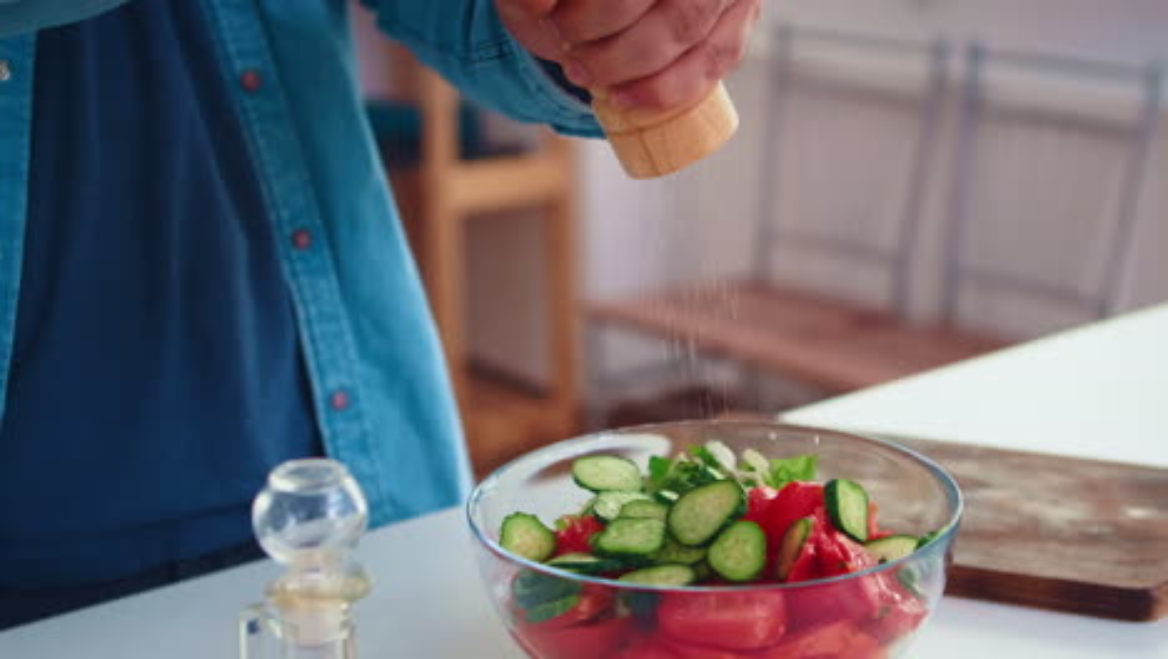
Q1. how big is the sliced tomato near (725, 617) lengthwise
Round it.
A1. 6 cm.

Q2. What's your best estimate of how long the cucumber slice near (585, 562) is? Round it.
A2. 4 cm.

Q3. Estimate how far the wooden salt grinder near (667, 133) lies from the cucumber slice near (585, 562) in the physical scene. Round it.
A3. 22 cm.

